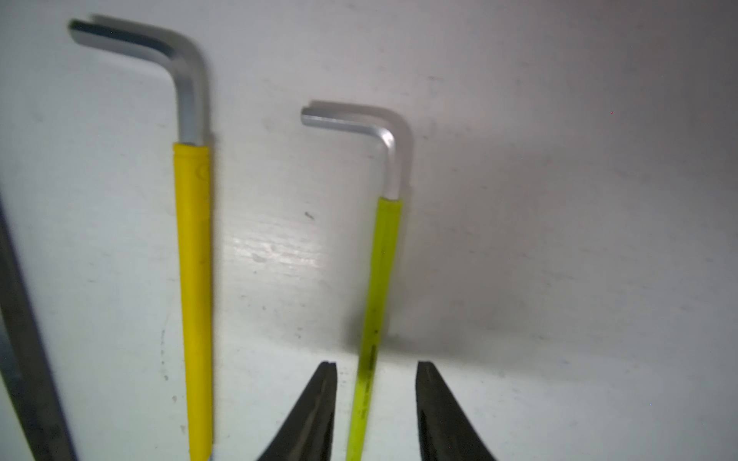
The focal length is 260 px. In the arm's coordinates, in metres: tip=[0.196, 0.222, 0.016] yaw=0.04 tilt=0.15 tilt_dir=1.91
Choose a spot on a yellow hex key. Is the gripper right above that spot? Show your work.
Yellow hex key: at (157, 45)
Spot straight below the gripper: (372, 353)
Error right in the picture ≈ -0.061 m
Error up in the picture ≈ 0.102 m
Picture right, in the arm's axes = (cos(yaw), sin(yaw)) = (cos(0.04), sin(0.04)) = (0.999, 0.040)
Picture up, in the arm's axes = (-sin(yaw), cos(yaw)) = (-0.040, 0.999)
Move = error right × picture right + error up × picture up = -0.061 × (0.999, 0.040) + 0.102 × (-0.040, 0.999) = (-0.065, 0.099) m
New position = tip + move = (0.196, 0.222) + (-0.065, 0.099) = (0.131, 0.321) m
Distance to move = √((-0.065)² + 0.099²) = 0.118 m
Lined up (within 0.02 m)? 0.118 ≥ 0.02, so no
